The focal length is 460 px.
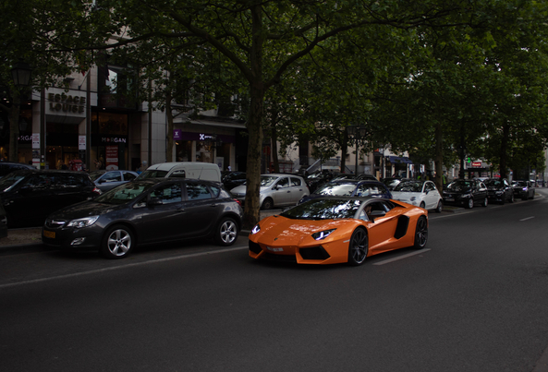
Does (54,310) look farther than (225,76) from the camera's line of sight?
No

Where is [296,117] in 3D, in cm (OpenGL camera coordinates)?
(122, 376, -2531)

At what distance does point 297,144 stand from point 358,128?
10.9 m

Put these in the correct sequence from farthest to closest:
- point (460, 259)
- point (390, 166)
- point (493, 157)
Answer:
point (390, 166), point (493, 157), point (460, 259)

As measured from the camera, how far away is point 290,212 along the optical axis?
29.7 ft

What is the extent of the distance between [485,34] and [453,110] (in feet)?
40.7

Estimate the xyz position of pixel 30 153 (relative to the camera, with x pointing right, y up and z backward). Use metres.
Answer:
(-15.04, 2.00, -28.35)

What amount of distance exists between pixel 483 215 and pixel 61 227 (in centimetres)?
1809

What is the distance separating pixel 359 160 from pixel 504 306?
168 ft

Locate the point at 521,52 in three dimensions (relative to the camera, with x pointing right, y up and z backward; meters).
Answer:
(11.53, 6.24, -21.50)

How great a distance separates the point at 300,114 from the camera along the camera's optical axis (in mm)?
24262

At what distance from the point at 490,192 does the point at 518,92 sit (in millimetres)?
8584

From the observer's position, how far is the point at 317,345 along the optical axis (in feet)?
14.3

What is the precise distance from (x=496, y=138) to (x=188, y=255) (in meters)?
36.0

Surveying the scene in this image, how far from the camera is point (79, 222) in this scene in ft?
27.4

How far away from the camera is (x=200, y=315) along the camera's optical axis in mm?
5264

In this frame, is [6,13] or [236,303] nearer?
[236,303]

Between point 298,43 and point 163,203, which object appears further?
point 298,43

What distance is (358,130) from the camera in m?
27.1

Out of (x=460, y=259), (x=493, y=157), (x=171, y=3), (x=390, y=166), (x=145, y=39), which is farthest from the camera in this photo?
(x=390, y=166)

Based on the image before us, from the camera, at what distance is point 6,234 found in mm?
9965

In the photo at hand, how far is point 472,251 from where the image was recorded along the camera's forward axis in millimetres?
10179

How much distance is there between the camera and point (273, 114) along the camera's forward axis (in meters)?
29.4
